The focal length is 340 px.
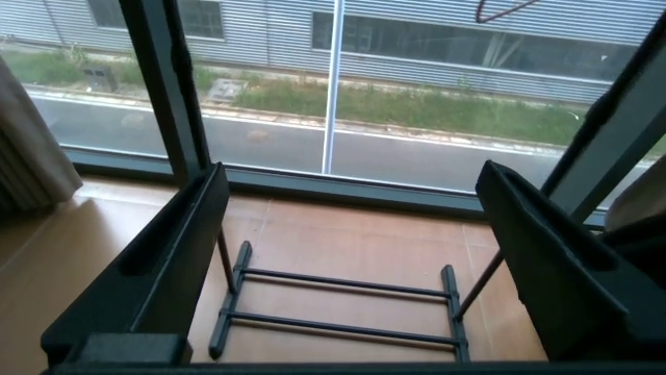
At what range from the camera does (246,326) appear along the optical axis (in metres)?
0.983
